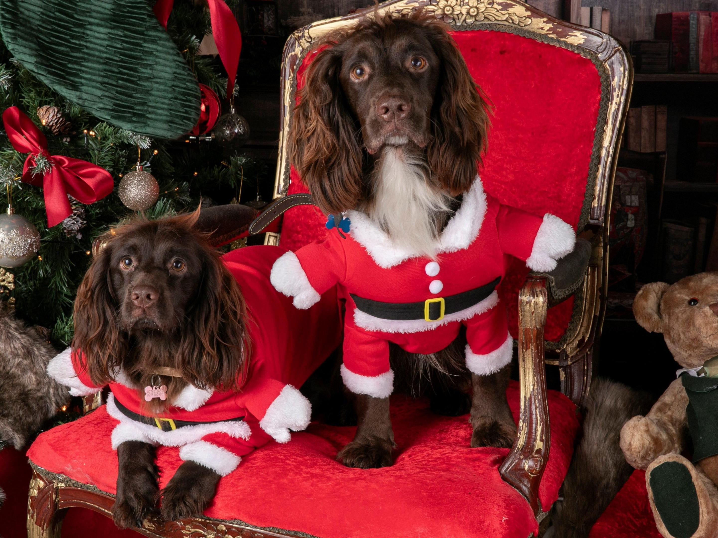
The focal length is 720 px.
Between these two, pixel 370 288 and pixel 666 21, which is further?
pixel 666 21

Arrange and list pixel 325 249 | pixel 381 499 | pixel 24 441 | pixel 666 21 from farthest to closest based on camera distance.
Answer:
pixel 666 21, pixel 24 441, pixel 325 249, pixel 381 499

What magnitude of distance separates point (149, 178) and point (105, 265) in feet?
2.33

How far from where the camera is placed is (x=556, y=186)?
6.71ft

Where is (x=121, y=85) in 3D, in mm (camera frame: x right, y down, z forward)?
(-635, -492, 1934)

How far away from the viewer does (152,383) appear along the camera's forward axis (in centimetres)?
155

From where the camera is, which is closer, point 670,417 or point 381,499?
point 381,499

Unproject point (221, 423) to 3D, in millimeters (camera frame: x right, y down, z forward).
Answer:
(-295, 333, 1558)

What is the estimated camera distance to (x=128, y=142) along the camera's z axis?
7.34ft

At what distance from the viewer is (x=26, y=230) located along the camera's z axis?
6.61ft

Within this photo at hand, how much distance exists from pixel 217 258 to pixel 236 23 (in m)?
0.98

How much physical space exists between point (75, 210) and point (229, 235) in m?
0.52

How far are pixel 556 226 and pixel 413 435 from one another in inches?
23.2

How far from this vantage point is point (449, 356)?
175 centimetres

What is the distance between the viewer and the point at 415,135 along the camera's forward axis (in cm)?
144

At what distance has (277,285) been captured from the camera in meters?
1.60

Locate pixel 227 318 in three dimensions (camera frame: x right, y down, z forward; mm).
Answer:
(-273, 104, 1507)

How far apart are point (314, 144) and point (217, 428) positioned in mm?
641

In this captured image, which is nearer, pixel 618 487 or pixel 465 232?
pixel 465 232

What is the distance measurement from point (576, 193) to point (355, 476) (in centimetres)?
104

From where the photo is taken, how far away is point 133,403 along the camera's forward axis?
1.58 meters

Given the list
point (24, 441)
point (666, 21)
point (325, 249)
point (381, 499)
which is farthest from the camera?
point (666, 21)

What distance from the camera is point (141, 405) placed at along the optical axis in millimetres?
1557
